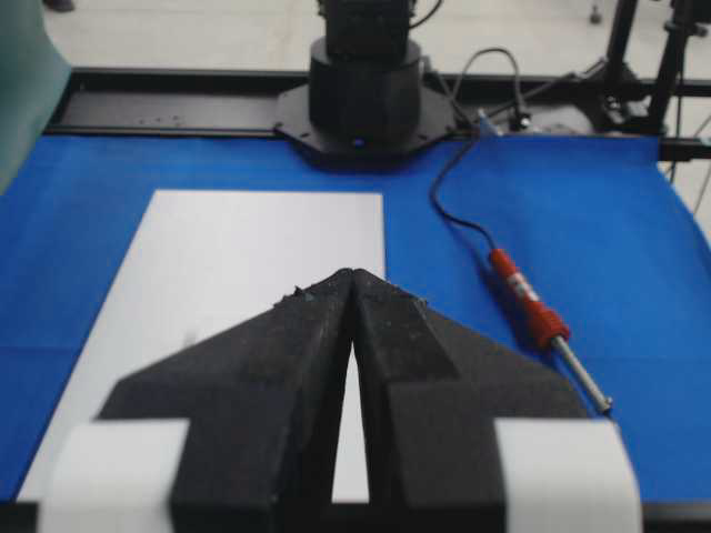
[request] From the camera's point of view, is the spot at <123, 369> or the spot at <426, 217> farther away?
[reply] the spot at <426, 217>
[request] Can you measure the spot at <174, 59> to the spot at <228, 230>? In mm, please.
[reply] 1096 millimetres
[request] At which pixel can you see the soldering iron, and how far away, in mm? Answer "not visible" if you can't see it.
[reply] <533, 317>, 496 millimetres
